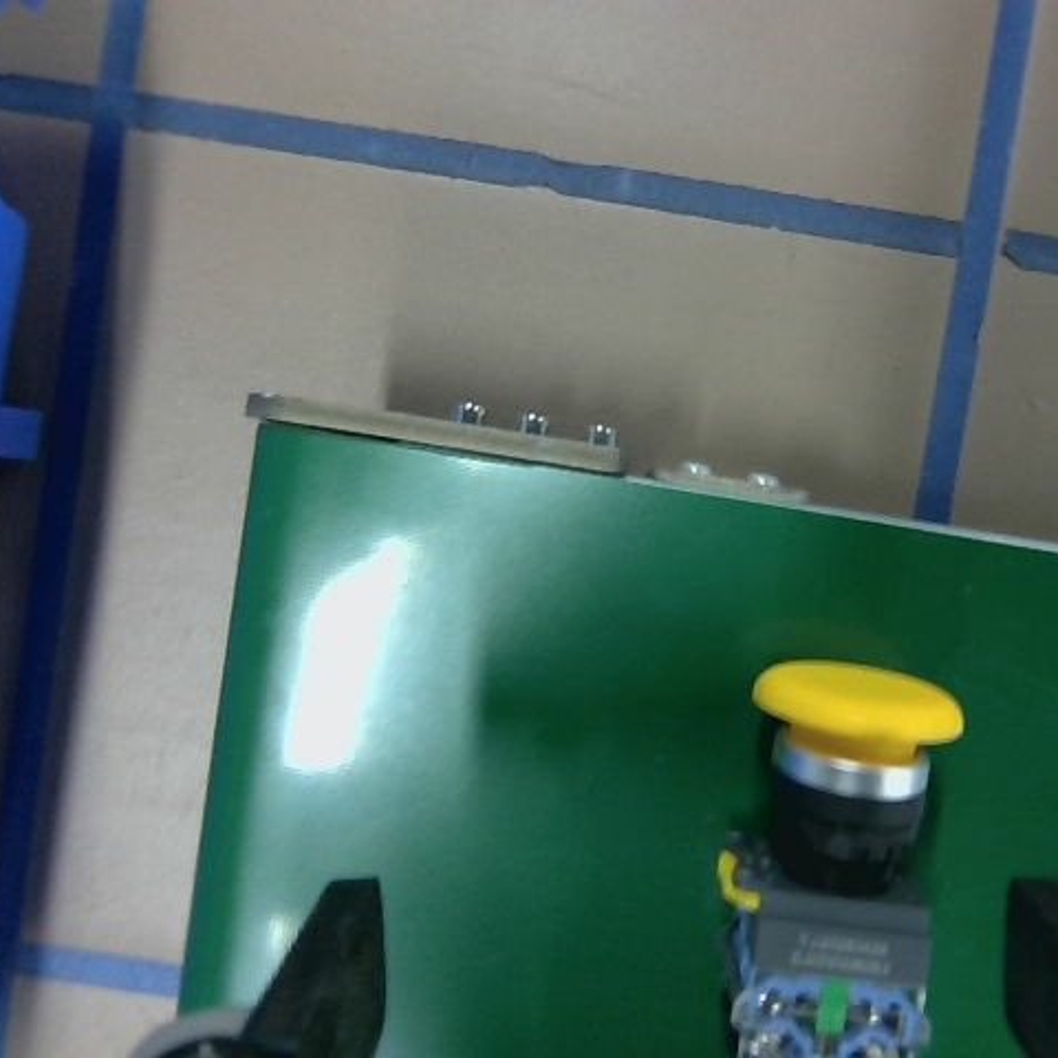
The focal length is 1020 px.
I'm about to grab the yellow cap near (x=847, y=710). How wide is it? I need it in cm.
2.0 cm

